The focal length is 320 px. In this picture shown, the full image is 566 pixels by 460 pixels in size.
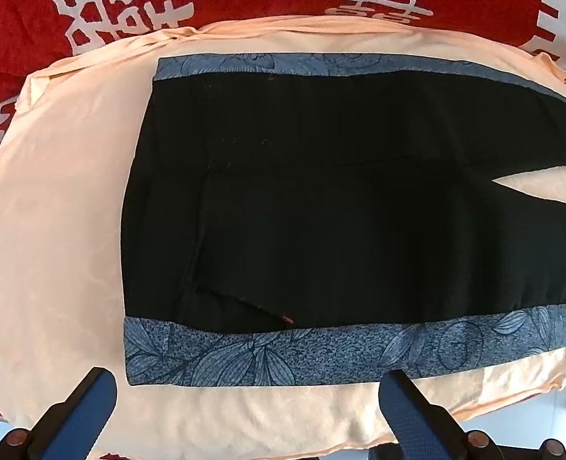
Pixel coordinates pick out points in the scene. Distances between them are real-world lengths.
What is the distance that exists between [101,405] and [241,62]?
371 millimetres

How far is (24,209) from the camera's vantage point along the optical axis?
0.918 ft

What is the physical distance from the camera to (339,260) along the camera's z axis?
256 mm

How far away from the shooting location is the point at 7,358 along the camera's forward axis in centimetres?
22.5

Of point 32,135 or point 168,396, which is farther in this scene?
point 32,135

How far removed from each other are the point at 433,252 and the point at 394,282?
0.148 feet

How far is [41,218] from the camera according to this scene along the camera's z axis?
27.7 cm

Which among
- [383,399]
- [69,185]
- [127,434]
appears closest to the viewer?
[383,399]

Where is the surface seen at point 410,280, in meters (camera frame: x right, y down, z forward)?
(0.110, 0.040, 0.251)

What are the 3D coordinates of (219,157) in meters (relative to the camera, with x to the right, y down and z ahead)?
(-0.057, -0.068, 0.283)

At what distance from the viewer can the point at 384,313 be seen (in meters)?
0.246

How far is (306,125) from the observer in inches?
12.02

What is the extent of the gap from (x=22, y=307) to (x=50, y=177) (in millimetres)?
156

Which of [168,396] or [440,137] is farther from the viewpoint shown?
[440,137]

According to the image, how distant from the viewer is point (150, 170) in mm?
275

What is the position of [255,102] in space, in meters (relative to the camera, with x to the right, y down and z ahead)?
(-0.026, -0.136, 0.314)

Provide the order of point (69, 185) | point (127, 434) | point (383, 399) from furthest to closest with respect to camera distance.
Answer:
point (69, 185) > point (127, 434) > point (383, 399)

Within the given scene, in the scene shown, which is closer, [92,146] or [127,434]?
[127,434]

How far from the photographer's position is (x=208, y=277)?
24.1cm

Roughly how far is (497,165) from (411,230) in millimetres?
158

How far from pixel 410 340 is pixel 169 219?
0.232 metres

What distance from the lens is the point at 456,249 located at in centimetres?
25.0

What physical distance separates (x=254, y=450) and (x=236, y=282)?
0.162m
